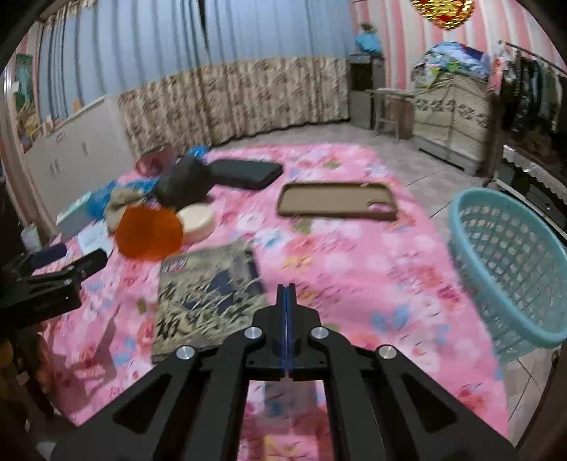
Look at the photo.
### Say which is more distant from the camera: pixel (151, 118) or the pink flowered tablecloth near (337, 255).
pixel (151, 118)

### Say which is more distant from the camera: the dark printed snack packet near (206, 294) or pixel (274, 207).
pixel (274, 207)

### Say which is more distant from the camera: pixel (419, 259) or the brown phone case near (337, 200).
brown phone case near (337, 200)

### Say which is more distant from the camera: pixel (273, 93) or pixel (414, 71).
pixel (273, 93)

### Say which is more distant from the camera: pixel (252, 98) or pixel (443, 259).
pixel (252, 98)

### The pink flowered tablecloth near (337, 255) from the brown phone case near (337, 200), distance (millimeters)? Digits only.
99

